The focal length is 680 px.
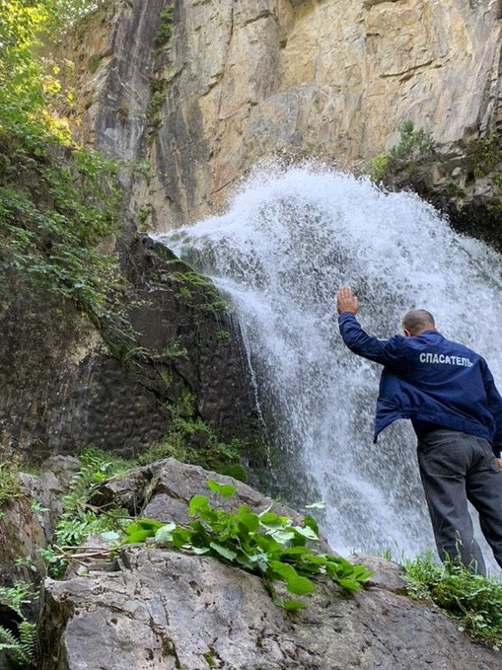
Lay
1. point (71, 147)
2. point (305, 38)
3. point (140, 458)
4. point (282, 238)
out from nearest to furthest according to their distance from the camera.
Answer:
1. point (140, 458)
2. point (71, 147)
3. point (282, 238)
4. point (305, 38)

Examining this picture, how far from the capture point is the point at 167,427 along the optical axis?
887 centimetres

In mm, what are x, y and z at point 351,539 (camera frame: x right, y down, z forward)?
(1178, 2411, 7959)

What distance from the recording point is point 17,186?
29.0 ft

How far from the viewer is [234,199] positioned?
65.2ft

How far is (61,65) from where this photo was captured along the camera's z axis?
24699 mm

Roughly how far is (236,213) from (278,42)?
7610 millimetres

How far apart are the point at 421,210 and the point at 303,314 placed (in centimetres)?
484

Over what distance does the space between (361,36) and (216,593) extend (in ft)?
64.7

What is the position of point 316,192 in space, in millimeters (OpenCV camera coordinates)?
(1524, -3368, 16549)

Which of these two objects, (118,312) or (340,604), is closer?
(340,604)

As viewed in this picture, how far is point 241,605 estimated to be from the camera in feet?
9.76

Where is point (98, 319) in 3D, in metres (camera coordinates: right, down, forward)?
(-2.00, -0.20, 8.75)

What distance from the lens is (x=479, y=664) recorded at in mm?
3040

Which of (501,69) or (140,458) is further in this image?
(501,69)

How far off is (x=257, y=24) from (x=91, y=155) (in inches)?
583

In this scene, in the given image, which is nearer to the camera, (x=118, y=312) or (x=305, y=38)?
(x=118, y=312)

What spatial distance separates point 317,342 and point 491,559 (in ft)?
14.3

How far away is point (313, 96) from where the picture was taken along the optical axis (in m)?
20.3

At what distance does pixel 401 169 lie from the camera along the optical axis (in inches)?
616

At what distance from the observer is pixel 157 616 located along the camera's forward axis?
277 cm

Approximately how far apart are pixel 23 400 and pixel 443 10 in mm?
15194

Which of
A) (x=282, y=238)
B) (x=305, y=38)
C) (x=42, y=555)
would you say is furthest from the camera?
(x=305, y=38)
